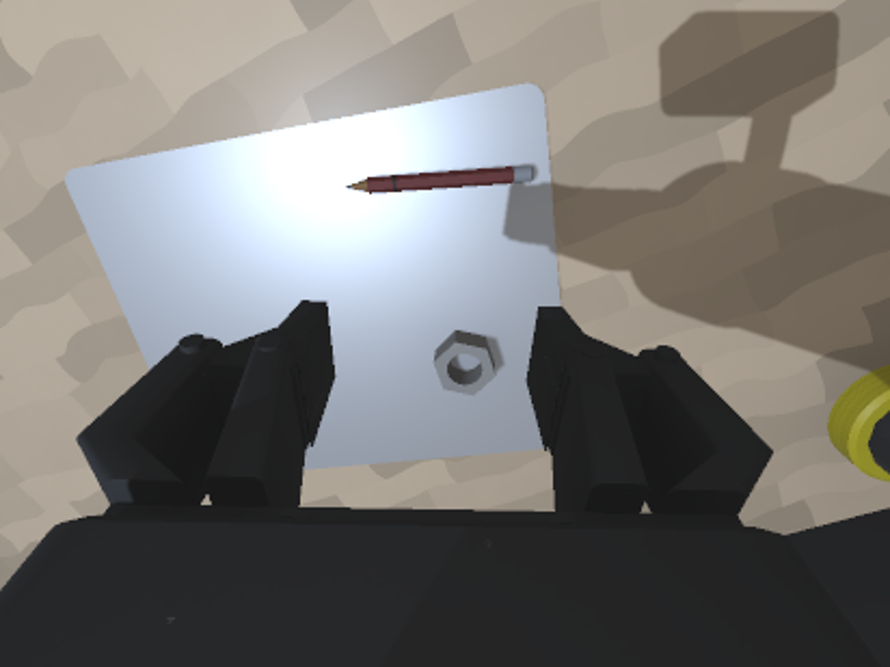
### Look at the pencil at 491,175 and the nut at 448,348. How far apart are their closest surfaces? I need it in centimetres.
10.1

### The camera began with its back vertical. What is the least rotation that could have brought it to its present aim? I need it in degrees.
64

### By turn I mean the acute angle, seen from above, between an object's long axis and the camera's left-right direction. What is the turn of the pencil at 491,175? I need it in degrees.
4

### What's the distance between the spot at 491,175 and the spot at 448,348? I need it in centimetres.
11.7

